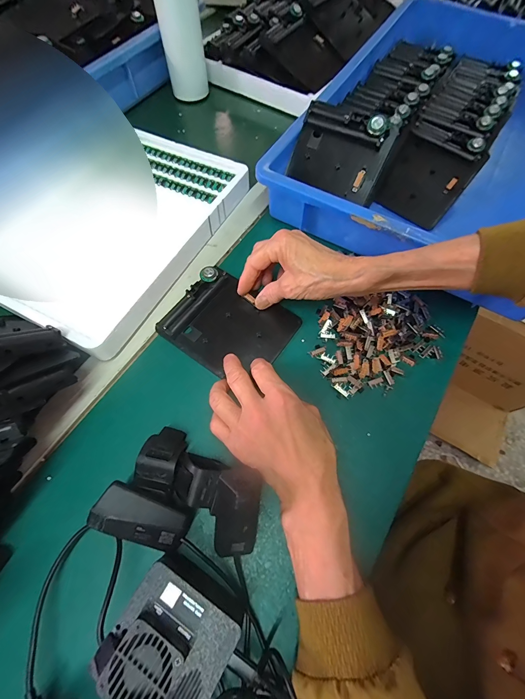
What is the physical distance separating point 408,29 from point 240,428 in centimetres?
78.1

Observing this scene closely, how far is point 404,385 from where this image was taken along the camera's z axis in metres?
0.310

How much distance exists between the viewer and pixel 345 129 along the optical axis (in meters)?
0.349

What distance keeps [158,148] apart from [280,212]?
0.726 ft

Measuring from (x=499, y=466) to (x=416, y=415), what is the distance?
38.26 inches

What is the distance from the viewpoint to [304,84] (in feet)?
1.667

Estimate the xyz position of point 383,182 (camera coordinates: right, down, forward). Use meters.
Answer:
(0.172, -0.238, 0.426)

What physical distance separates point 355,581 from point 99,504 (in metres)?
0.193

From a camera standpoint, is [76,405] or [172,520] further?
[76,405]

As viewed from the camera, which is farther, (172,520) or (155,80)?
(155,80)

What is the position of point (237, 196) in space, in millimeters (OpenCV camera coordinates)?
(-34, -209, 407)

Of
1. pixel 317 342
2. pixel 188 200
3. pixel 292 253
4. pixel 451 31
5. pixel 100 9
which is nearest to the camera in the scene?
pixel 292 253

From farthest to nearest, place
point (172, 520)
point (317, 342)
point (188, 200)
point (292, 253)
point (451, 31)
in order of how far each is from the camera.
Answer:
point (451, 31)
point (188, 200)
point (317, 342)
point (292, 253)
point (172, 520)

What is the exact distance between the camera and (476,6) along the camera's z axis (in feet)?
1.739

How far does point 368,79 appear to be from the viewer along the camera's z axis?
0.479 m

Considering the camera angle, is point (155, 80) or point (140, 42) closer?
point (140, 42)

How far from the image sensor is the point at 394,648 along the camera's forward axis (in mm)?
205

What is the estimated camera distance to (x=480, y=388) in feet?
3.363

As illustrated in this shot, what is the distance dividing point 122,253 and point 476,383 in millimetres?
1128

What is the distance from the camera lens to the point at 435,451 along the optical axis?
1.002m

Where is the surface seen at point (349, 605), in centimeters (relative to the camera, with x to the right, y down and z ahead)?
(5.9, 17.4, 20.2)

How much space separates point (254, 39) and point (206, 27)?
0.359m

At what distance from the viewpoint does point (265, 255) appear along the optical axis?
11.83 inches
